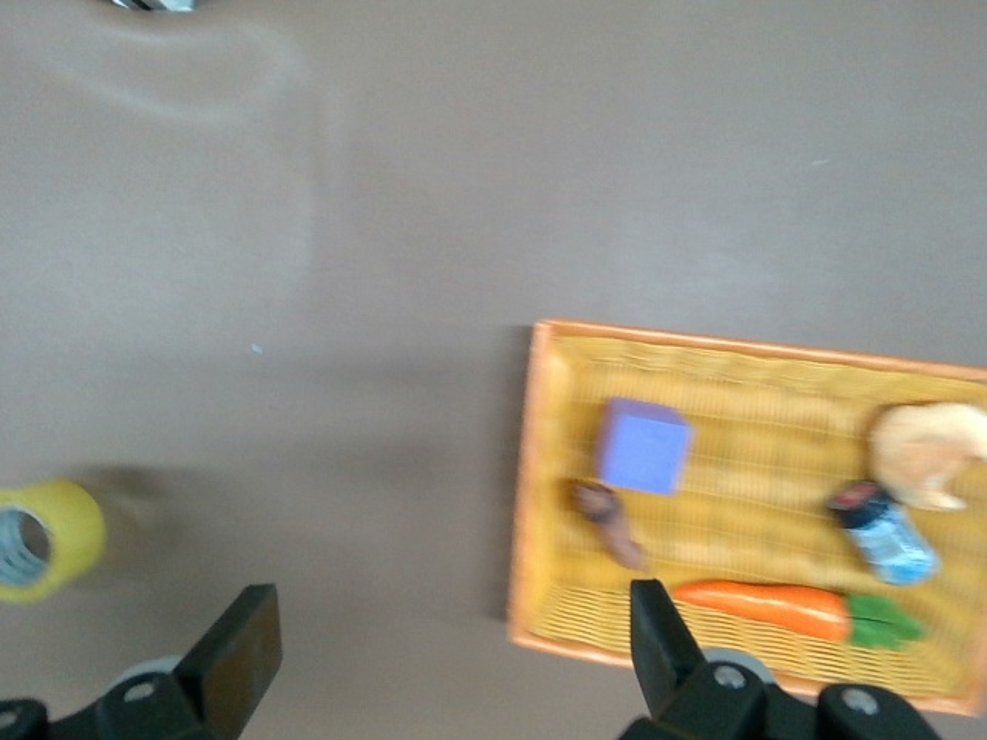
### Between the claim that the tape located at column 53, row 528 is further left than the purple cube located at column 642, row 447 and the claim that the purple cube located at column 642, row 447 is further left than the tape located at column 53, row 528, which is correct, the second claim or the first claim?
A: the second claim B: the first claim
B

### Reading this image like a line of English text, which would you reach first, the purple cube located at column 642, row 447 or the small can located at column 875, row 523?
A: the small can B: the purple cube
B

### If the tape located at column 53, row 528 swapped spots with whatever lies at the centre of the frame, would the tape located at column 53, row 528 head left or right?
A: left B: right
B

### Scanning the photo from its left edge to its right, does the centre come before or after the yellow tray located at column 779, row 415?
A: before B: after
A

